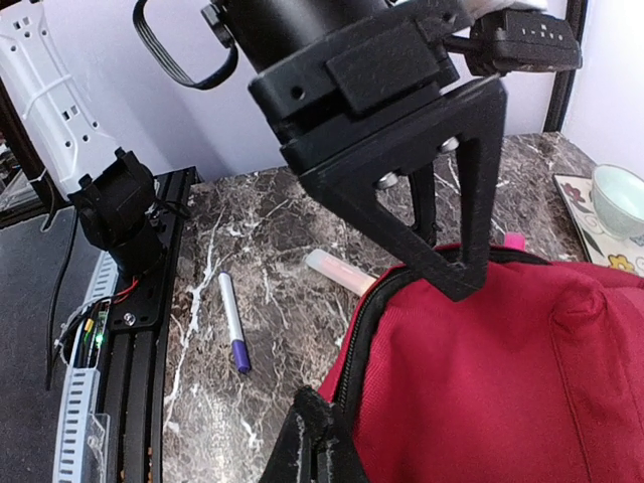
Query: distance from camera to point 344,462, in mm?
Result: 63 mm.
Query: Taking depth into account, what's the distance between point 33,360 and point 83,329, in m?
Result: 0.083 m.
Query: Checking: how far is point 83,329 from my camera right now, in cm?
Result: 34.2 cm.
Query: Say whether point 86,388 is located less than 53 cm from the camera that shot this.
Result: Yes.
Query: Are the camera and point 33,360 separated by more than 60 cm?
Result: No.
